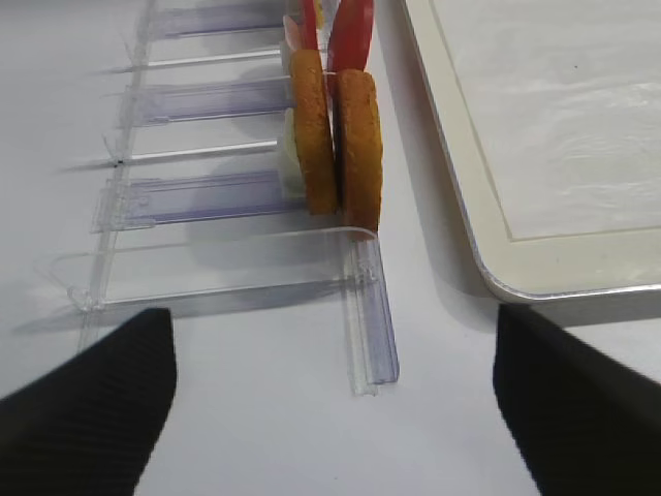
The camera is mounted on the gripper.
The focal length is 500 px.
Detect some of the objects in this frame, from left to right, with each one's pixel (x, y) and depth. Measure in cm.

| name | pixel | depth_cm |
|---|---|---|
| red oval object | [309, 28] | 36.7 |
| orange-brown oval object | [312, 124] | 26.1 |
| red oval object | [350, 40] | 33.9 |
| orange-brown oval object | [360, 141] | 24.5 |
| beige tray | [593, 265] | 31.1 |

